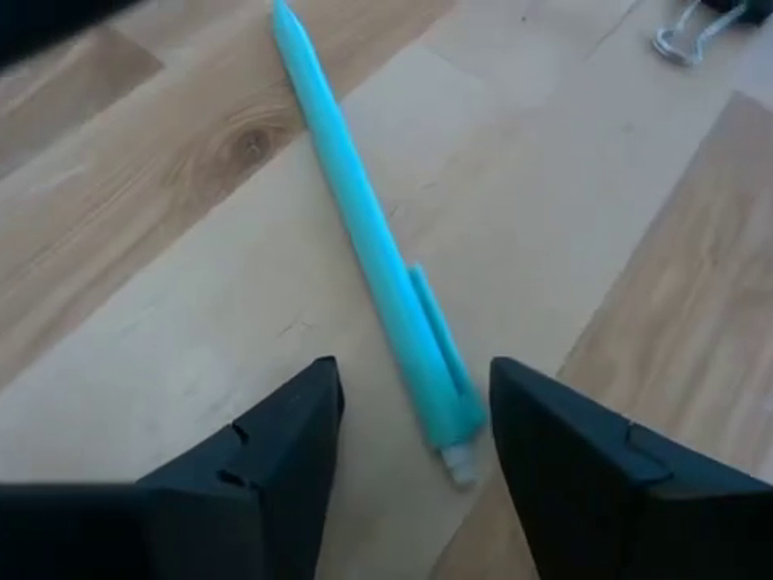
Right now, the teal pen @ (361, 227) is 0.035 m from the gripper tips.
